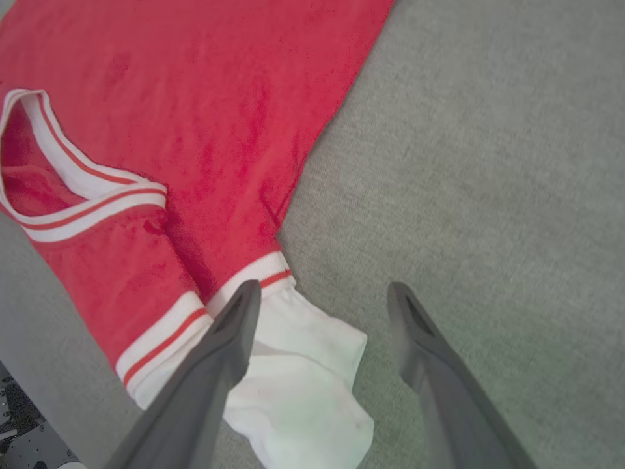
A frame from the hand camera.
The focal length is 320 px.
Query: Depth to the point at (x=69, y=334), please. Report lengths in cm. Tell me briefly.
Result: The depth of the point at (x=69, y=334) is 19.9 cm.
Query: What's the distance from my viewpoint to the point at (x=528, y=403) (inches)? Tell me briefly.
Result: Seen from the camera, the point at (x=528, y=403) lies at a depth of 5.2 in.
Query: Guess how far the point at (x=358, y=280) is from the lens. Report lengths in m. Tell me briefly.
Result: The camera sees the point at (x=358, y=280) at a depth of 0.158 m.
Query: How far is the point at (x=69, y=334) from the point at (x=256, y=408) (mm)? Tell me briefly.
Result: The point at (x=69, y=334) and the point at (x=256, y=408) sit about 145 mm from each other.
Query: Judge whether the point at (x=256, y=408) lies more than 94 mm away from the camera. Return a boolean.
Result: true
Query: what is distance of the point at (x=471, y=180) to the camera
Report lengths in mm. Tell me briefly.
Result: The estimated depth of the point at (x=471, y=180) from the camera is 156 mm.
